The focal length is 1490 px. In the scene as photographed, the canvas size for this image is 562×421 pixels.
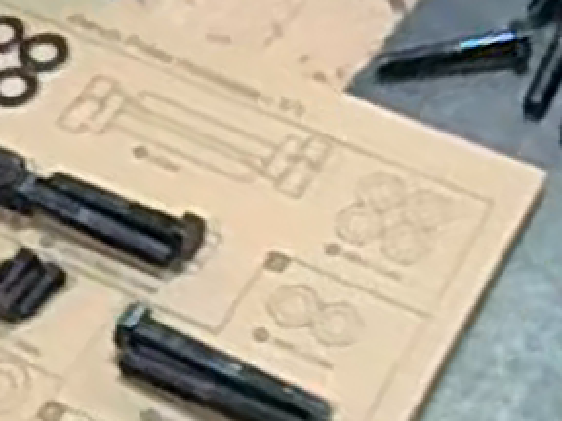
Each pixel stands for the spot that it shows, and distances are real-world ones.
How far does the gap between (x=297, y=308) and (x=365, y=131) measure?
3.27 inches

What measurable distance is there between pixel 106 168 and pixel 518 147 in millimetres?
153

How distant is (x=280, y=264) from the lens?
0.519 metres

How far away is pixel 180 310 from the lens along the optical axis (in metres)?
0.507

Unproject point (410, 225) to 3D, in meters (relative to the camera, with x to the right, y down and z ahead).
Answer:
(0.046, 0.005, 0.527)

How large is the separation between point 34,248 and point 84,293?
2.6 cm

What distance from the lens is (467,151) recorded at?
1.794ft

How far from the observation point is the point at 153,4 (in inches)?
23.88

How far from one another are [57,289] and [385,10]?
18.0 centimetres

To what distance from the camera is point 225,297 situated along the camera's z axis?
51.1cm

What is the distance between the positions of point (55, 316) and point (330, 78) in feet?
0.478

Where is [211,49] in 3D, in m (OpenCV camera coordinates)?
(-0.027, -0.064, 0.591)

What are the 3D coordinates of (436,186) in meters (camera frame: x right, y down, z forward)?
(0.056, -0.009, 0.537)

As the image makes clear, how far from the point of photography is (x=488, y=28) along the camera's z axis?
0.591 m

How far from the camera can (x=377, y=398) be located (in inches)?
19.17

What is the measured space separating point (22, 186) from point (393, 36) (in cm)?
16.0

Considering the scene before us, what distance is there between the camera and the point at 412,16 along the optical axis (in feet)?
1.959

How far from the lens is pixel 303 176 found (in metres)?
0.543
